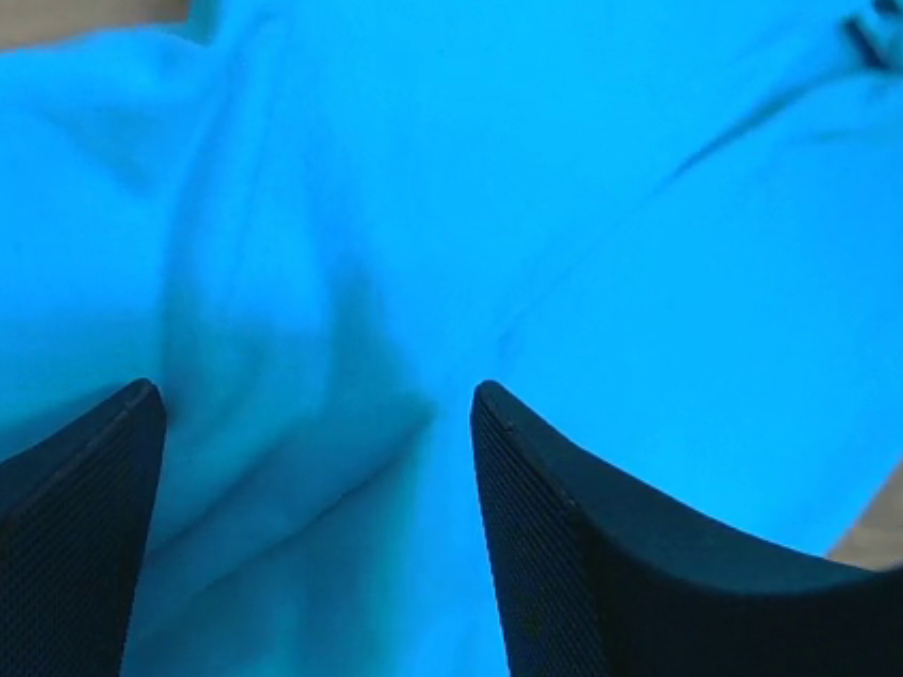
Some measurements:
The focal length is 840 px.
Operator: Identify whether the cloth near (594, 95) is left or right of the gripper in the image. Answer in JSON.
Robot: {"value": "right"}
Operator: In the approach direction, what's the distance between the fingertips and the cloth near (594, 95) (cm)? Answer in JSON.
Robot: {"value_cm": 7.8}
